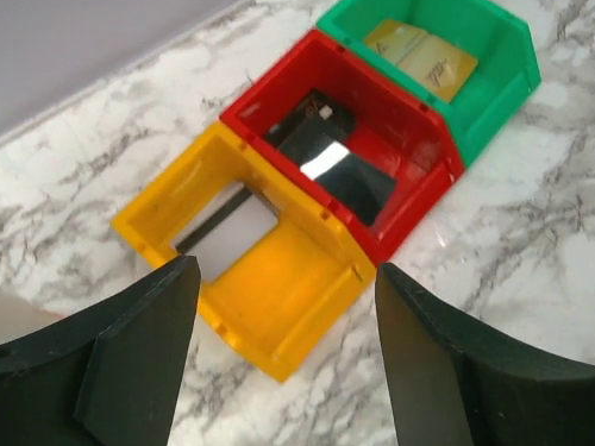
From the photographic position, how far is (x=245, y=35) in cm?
50.1

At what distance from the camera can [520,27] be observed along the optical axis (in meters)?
0.40

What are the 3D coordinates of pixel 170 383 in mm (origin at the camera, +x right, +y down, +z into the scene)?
(-34, 43, 125)

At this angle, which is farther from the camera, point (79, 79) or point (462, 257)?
point (79, 79)

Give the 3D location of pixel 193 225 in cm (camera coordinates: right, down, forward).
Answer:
(-9.5, 0.2, 42.8)

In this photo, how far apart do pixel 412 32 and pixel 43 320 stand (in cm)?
42.1

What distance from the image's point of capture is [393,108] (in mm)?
400

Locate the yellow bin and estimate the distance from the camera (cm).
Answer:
(150, 224), 38.7 cm

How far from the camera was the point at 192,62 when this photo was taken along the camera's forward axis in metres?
0.49

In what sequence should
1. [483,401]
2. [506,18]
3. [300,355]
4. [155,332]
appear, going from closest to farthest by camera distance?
[483,401] < [155,332] < [300,355] < [506,18]

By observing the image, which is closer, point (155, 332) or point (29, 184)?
point (155, 332)

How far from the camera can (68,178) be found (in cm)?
46.1

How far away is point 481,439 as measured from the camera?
6.3cm

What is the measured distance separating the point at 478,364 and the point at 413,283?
5.2 cm

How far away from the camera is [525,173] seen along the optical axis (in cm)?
44.0

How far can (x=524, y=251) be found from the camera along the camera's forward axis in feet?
1.37

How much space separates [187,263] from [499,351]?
0.09 metres

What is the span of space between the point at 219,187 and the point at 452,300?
0.23m
